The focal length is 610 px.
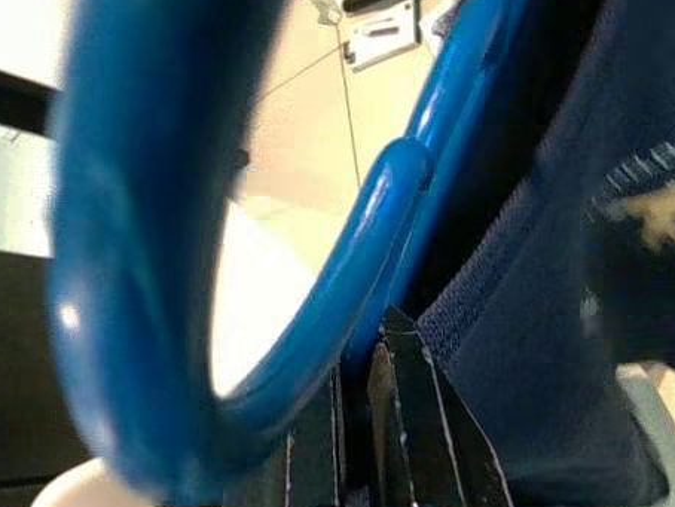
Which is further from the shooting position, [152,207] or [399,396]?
[399,396]

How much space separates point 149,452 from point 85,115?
0.033m

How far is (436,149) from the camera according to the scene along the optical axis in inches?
3.50

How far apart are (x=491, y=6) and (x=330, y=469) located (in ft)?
0.251

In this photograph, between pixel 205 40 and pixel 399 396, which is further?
pixel 399 396

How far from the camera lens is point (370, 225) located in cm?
7.7

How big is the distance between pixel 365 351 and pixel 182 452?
0.119 ft

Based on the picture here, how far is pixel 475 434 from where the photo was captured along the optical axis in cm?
7.6

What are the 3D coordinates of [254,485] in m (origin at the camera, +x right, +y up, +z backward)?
(-0.009, -0.027, -0.068)

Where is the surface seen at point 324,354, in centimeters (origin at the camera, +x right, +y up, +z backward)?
(-0.2, -1.2, -7.1)

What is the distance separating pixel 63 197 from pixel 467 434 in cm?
5.5

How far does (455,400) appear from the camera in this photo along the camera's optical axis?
80mm

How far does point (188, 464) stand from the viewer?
2.39 inches

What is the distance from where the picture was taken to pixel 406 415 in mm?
75

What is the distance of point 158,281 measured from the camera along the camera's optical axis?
0.185 feet

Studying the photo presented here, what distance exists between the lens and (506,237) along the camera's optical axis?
0.355 feet

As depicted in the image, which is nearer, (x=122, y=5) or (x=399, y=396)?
(x=122, y=5)

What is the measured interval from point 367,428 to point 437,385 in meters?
0.012

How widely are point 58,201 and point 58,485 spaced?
24.91 inches

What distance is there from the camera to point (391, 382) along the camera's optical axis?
0.259 ft

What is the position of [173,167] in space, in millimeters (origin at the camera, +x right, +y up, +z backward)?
(-15, 8, -55)
